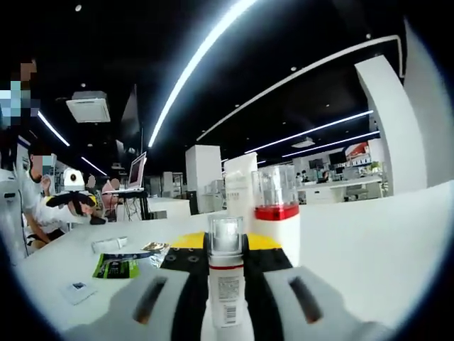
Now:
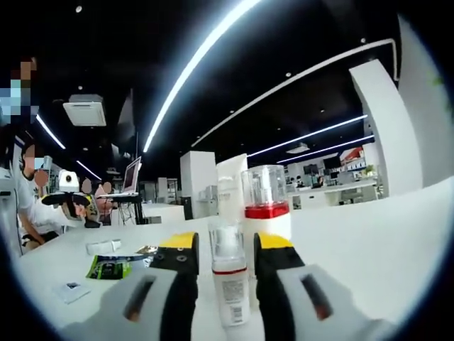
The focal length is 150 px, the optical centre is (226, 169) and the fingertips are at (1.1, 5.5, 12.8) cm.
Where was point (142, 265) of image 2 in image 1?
[149, 263]
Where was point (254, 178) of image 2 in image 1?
[264, 178]
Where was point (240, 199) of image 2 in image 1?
[250, 200]
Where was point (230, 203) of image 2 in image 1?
[239, 203]
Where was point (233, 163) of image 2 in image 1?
[242, 162]
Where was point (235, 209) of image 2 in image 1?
[245, 209]
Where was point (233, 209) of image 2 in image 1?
[242, 208]
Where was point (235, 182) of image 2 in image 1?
[244, 182]
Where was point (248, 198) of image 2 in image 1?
[258, 199]
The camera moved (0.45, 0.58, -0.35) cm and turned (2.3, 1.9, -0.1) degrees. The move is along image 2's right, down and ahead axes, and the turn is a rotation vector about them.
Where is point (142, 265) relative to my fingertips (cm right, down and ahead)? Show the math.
Same point in image 1: (149, 263)
Lens distortion: too large to triangulate
Depth ≈ 22.7 cm
Right of the camera ≈ -17.2 cm
Down from the camera ≈ 19.8 cm
Offset = (right, down, depth) - fingertips = (-17.2, 19.8, 22.7) - (1.1, 5.5, 12.8) = (-18.3, 14.3, 9.9) cm
Between the fingers? no
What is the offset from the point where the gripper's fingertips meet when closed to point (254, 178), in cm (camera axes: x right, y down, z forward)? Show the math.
Same point in image 1: (264, 178)
Lens distortion: small
Without the rotation = (264, 178) rotated by (-2.3, -1.9, 0.1) degrees = (259, 184)
Disparity in y = 184 - 178 = 6 px, too small to triangulate
Depth ≈ 14.5 cm
Right of the camera = (x - centre x) · depth / focal length = (254 - 226) · 14.5 / 150 = 2.7 cm
Down from the camera = (y - centre y) · depth / focal length = (178 - 169) · 14.5 / 150 = 0.9 cm
Offset = (right, down, depth) - fingertips = (2.7, 0.9, 14.5) - (1.1, 5.5, 12.8) = (1.6, -4.6, 1.7) cm
Between the fingers? no
